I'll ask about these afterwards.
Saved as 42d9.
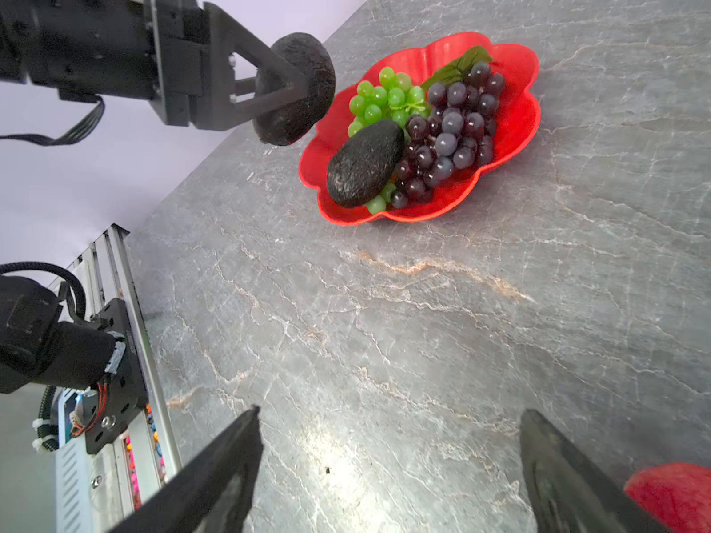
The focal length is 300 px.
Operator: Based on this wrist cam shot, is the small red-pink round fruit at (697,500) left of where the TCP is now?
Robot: No.
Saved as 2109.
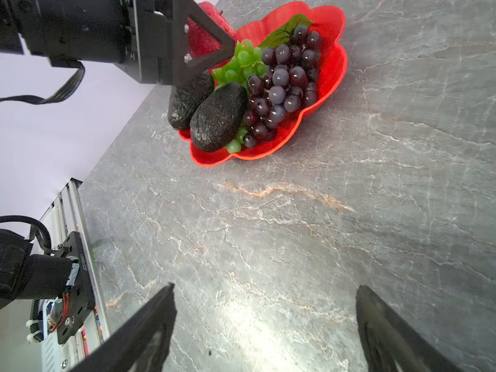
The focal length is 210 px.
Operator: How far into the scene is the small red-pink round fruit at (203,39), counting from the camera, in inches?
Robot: Approximately 8.2 inches.
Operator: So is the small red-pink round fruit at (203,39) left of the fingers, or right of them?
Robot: Left.
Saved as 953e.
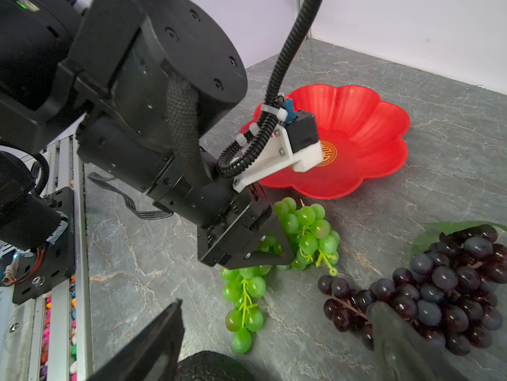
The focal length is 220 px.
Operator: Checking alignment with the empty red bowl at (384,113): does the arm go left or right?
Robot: Right.
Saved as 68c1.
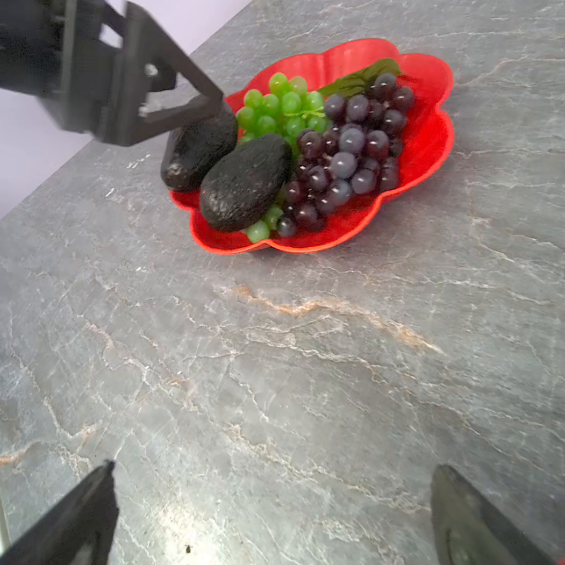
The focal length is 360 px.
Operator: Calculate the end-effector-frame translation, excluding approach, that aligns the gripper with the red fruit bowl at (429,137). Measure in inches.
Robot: 4.9 inches right; 2.1 inches up.
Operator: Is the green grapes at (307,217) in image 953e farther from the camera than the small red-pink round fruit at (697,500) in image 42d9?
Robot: Yes.
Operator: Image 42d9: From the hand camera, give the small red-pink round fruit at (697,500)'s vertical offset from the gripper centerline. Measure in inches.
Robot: 1.9 inches down.
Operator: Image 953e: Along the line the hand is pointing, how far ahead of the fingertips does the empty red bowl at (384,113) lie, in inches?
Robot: Approximately 11.6 inches.
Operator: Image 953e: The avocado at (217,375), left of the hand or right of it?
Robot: Left.
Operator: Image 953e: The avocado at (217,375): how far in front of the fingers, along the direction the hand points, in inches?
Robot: Approximately 1.3 inches.
